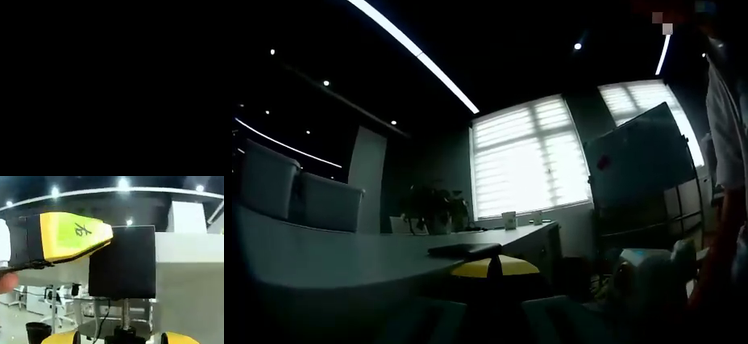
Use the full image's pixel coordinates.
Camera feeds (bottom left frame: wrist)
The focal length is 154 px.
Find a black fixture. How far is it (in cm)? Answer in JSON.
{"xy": [123, 262], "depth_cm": 11.0}
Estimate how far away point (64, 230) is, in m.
0.081
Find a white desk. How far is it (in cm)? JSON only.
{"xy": [210, 247], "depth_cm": 10.9}
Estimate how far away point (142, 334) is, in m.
0.891
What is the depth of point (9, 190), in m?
2.846
